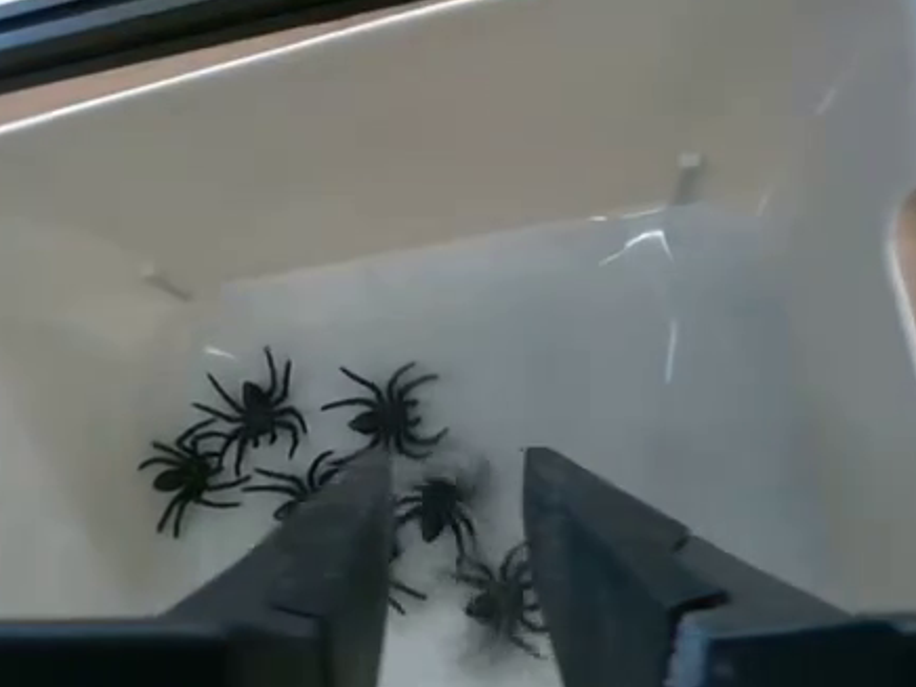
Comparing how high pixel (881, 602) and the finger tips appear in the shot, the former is lower.
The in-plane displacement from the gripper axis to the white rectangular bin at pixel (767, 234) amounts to 0.08 metres right and 0.03 metres up.
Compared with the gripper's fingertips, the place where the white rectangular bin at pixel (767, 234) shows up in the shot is higher.
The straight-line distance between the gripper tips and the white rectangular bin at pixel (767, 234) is 0.11 metres.
